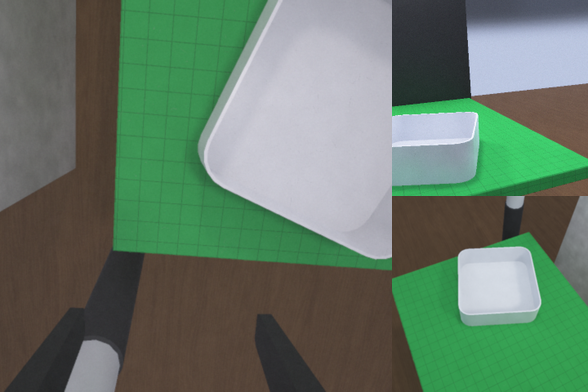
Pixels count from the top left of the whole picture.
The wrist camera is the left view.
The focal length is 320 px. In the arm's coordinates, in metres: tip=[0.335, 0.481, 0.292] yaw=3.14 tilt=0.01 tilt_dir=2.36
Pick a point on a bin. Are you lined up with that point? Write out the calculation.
Bin: pixel (334, 120)
Where the gripper would land: (172, 164)
Gap right in the picture ≈ 0.206 m
Gap up in the picture ≈ 0.064 m
Picture right, in the arm's axes = (cos(yaw), sin(yaw)) = (cos(3.14), sin(3.14)) = (-1.000, 0.002)
Picture up, in the arm's axes = (-sin(yaw), cos(yaw)) = (-0.002, -1.000)
Move = gap right × picture right + gap up × picture up = 0.206 × (-1.000, 0.002) + 0.064 × (-0.002, -1.000) = (-0.206, -0.064) m
Goal = tip + move = (0.335, 0.481) + (-0.206, -0.064) = (0.129, 0.417) m
Length of the move = √((-0.206)² + (-0.064)²) = 0.216 m
Lined up (within 0.02 m)? 0.216 ≥ 0.02, so no
